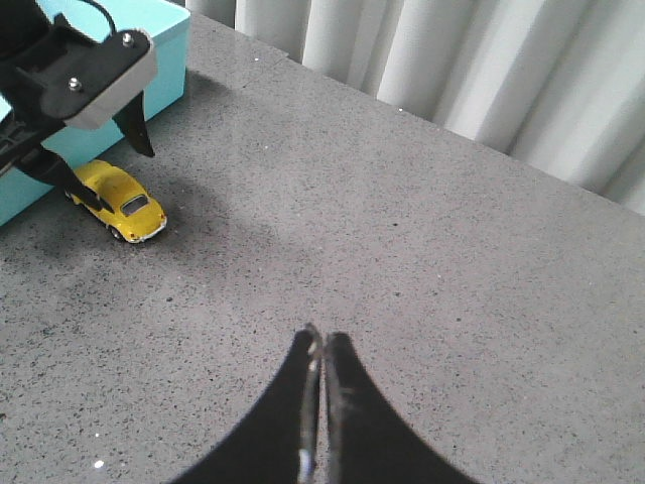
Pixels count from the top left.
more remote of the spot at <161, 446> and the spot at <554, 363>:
The spot at <554, 363>
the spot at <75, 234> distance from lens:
17.5 inches
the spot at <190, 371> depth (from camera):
14.8 inches
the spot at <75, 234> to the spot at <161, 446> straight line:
8.3 inches
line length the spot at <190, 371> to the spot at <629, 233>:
19.7 inches
